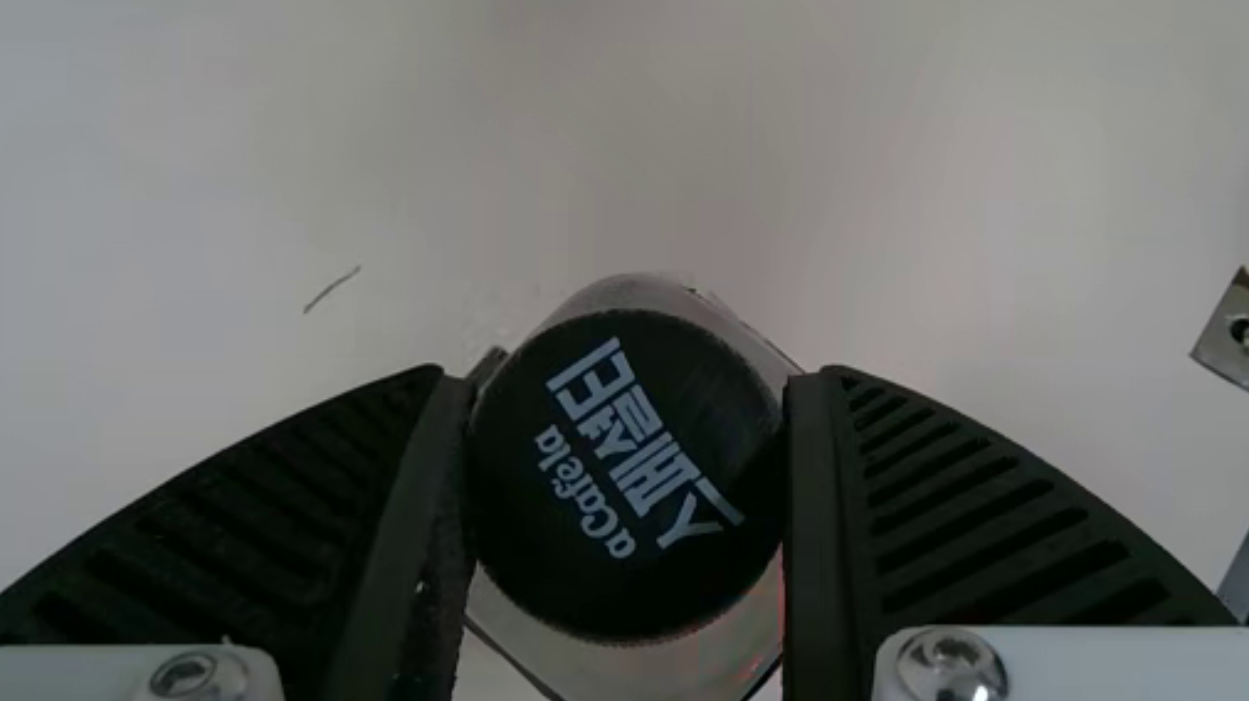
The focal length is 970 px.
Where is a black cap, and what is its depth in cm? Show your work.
Pixel: (625, 435)
Opposite edges: (626, 312), (626, 640)
Span in pixels = 640 − 312 = 328 px
Real span ≈ 4.0 cm
Distance = focal length × real span ÷ span in pixels = 970 × 4.0 ÷ 328 = 11.8 cm
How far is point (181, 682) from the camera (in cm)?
6.8
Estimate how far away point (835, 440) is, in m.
0.110
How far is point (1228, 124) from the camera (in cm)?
33.8
